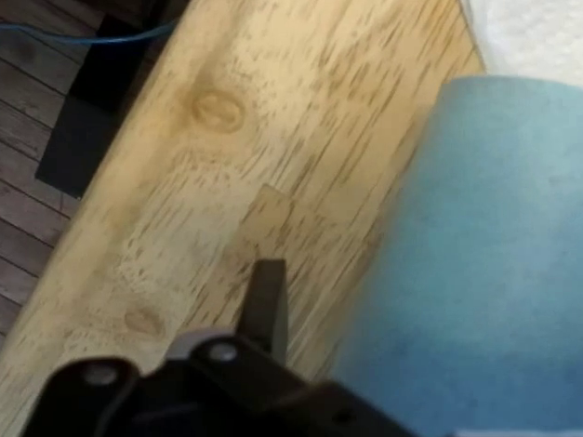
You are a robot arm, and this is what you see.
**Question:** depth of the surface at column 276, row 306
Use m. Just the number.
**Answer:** 0.135

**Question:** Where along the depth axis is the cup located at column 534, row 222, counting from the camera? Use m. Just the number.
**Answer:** 0.142

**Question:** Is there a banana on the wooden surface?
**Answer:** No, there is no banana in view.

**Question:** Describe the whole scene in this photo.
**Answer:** A close-up view looks down on a light wooden surface with visible grain and a rounded edge, with dark gripper parts at the bottom. A smooth blue object, possibly a cup, fills the right side, with something white and textured behind it. At the upper left, a floor of greyish planks, a black object and a blue cable can be seen.

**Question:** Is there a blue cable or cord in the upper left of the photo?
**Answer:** Yes, there is.

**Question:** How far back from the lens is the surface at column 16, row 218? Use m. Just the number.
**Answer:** 1.162

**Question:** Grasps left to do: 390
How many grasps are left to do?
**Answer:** 390 grasps

